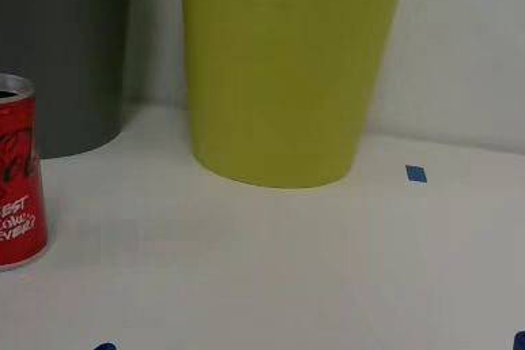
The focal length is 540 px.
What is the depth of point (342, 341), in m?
0.30
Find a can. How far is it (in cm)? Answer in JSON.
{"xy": [15, 175], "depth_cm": 28.8}
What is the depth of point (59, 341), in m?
0.27
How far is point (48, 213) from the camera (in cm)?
37.4
